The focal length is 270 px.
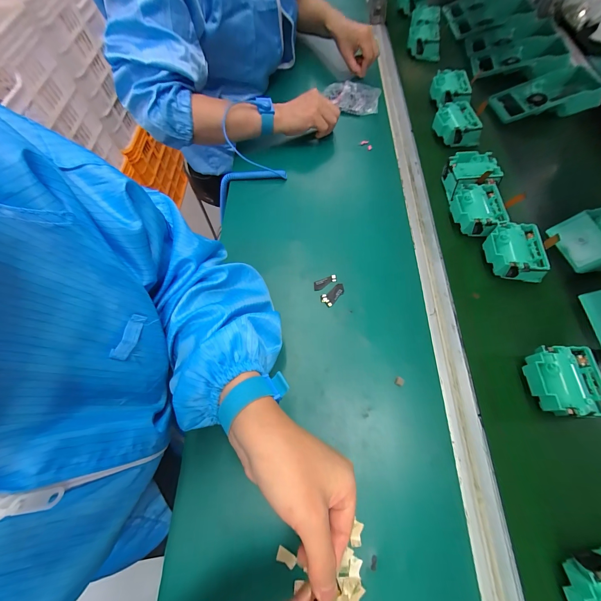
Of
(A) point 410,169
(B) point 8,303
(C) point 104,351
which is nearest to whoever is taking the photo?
(B) point 8,303

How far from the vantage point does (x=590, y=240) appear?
370 mm

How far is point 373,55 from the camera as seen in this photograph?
0.599 m

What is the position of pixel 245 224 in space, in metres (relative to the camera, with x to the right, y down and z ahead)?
(-0.110, -0.152, 0.538)

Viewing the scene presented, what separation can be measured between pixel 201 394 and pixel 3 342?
0.419 feet

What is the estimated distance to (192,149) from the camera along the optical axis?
1.992 ft

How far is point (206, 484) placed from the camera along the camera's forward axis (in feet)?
1.103

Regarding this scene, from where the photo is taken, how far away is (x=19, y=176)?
141mm

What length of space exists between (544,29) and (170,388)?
1168mm

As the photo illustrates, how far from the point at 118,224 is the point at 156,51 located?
0.332 m

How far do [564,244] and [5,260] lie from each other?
1.954 feet

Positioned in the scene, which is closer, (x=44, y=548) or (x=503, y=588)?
(x=44, y=548)

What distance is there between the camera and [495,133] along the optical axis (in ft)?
2.014

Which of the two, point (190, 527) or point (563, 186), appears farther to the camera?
point (563, 186)

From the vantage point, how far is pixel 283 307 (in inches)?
14.63

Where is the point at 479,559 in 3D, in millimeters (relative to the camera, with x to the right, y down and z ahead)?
(175, 253, 261)

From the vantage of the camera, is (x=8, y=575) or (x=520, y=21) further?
(x=520, y=21)

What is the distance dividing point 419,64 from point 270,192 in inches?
22.13

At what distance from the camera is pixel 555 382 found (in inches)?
11.73

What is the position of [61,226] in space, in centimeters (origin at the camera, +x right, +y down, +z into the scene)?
(-14.1, -4.4, 15.7)

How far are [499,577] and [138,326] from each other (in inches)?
16.03

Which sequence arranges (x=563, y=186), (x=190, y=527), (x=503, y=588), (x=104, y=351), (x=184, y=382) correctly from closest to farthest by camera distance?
(x=104, y=351) < (x=184, y=382) < (x=503, y=588) < (x=190, y=527) < (x=563, y=186)

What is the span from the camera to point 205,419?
0.247m
